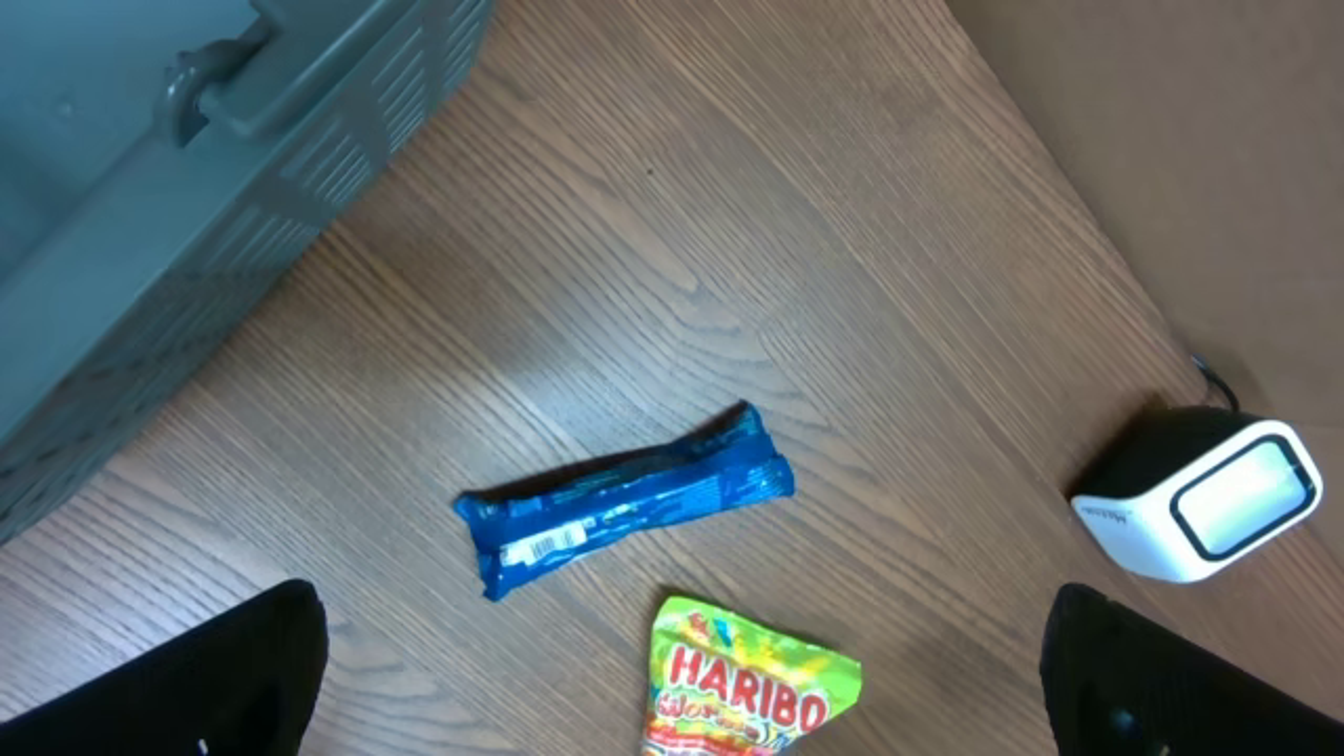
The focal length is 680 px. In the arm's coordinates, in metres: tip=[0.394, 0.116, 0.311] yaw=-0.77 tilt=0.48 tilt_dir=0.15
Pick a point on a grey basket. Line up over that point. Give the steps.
Grey basket: at (156, 229)
Going straight down, the gripper lands at: (511, 392)
Gap right in the picture ≈ -0.097 m
Gap up in the picture ≈ 0.062 m
Picture right, in the arm's axes = (cos(yaw), sin(yaw)) = (cos(-0.77), sin(-0.77)) = (0.718, -0.696)
Picture up, in the arm's axes = (-sin(yaw), cos(yaw)) = (0.696, 0.718)
Move = gap right * picture right + gap up * picture up = -0.097 * (0.718, -0.696) + 0.062 * (0.696, 0.718) = (-0.026, 0.112) m
Goal = tip + move = (0.394, 0.116) + (-0.026, 0.112) = (0.368, 0.228) m
Length of the move = sqrt((-0.026)^2 + 0.112^2) = 0.115 m
Lined up before the move (within 0.02 m)? 0.115 >= 0.02, so no
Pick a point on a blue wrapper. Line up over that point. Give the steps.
Blue wrapper: at (717, 471)
Going straight down, the gripper lands at: (511, 392)
Gap right in the picture ≈ 0.115 m
Gap up in the picture ≈ -0.046 m
Picture right, in the arm's axes = (cos(yaw), sin(yaw)) = (cos(-0.77), sin(-0.77)) = (0.718, -0.696)
Picture up, in the arm's axes = (-sin(yaw), cos(yaw)) = (0.696, 0.718)
Move = gap right * picture right + gap up * picture up = 0.115 * (0.718, -0.696) + (-0.046) * (0.696, 0.718) = (0.051, -0.113) m
Goal = tip + move = (0.394, 0.116) + (0.051, -0.113) = (0.445, 0.003) m
Length of the move = sqrt(0.051^2 + (-0.113)^2) = 0.124 m
Lined up before the move (within 0.02 m)? 0.124 >= 0.02, so no
